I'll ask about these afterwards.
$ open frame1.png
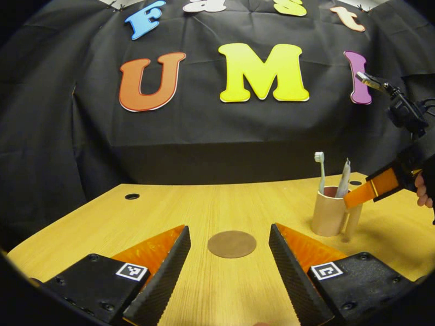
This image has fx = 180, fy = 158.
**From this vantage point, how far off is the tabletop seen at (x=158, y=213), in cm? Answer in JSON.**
{"result_cm": 41.6}

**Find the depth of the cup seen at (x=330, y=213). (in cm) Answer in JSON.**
{"result_cm": 25.9}

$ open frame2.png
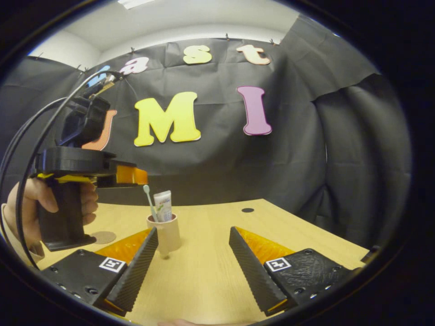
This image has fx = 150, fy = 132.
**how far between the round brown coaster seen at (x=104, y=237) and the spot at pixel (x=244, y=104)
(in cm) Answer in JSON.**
{"result_cm": 86.7}

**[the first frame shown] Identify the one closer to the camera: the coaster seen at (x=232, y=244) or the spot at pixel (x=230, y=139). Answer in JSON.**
{"result": "coaster seen at (x=232, y=244)"}

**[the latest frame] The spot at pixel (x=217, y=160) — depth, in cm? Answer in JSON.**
{"result_cm": 68.6}

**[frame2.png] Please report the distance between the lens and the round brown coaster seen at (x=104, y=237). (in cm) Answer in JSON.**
{"result_cm": 29.3}

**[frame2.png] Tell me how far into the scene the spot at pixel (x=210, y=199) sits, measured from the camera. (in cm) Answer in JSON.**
{"result_cm": 70.2}

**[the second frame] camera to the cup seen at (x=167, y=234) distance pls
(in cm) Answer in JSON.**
{"result_cm": 27.3}

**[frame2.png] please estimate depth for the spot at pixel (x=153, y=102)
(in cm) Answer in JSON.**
{"result_cm": 70.0}

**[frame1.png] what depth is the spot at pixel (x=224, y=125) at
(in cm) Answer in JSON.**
{"result_cm": 59.6}

